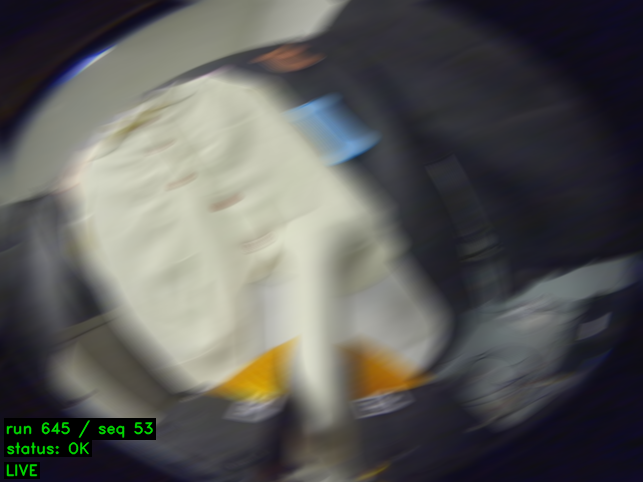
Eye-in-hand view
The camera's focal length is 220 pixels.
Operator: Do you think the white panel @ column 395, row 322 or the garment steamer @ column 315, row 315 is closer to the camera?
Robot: The garment steamer.
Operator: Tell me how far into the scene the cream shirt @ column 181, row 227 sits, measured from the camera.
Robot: 9.5 inches.
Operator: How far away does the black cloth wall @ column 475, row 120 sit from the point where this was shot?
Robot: 18.8 inches.
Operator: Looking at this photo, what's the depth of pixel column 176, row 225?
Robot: 9.5 inches.
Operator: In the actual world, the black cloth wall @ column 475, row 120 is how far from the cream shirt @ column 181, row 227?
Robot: 33.5 inches.
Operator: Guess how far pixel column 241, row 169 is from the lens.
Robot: 10.5 inches.
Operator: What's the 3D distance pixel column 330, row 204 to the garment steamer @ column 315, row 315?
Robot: 6.8 inches.
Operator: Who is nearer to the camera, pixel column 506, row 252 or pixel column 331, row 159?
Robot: Pixel column 331, row 159.
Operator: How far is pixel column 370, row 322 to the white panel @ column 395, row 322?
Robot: 1.4 inches.
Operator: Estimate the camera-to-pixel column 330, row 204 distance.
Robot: 10.4 inches.
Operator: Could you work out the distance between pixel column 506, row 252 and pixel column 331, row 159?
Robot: 34.1 inches.
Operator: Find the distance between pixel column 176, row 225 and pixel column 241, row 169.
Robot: 4.8 inches.
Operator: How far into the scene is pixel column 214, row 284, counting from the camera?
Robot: 9.5 inches.
